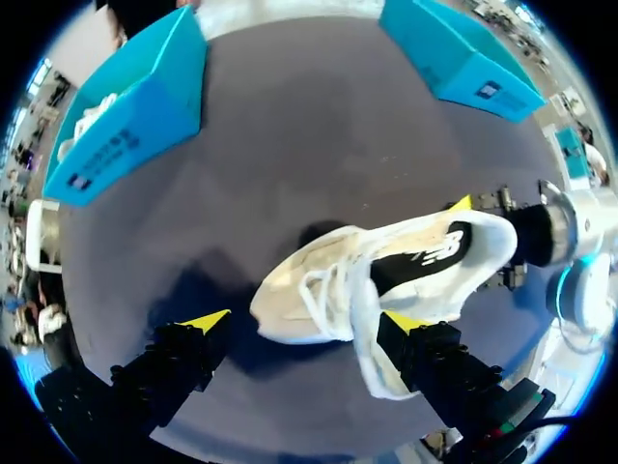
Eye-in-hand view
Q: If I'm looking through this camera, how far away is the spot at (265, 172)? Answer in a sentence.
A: I'd estimate 24.5 cm.
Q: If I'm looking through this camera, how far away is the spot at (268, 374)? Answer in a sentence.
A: I'd estimate 22.7 cm.
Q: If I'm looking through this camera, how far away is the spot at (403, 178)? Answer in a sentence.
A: I'd estimate 24.5 cm.
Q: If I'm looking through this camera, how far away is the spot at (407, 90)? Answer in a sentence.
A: I'd estimate 25.5 cm.
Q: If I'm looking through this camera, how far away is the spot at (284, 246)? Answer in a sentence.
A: I'd estimate 23.9 cm.
